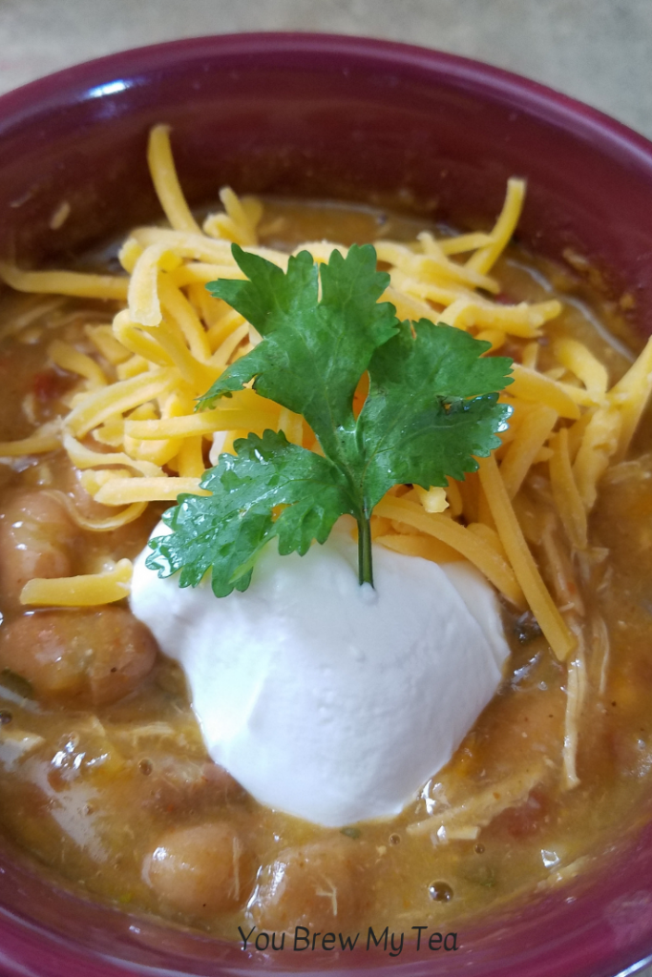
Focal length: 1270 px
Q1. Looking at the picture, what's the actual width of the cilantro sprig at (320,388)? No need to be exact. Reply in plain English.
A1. To grasp the cilantro sprig at (320,388), the gripper must open about 5 centimetres.

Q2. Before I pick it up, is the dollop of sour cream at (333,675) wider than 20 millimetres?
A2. Yes

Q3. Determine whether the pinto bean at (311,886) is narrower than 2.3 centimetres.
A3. Yes

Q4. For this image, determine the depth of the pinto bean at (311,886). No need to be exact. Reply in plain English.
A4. The camera is separated from the pinto bean at (311,886) by 16 centimetres.

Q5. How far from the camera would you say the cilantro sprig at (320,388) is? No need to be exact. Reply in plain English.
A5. The estimated depth of the cilantro sprig at (320,388) from the camera is 17 centimetres.

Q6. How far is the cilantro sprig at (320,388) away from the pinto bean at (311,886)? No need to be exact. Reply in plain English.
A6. The vector from the cilantro sprig at (320,388) to the pinto bean at (311,886) has a length of 6 centimetres.

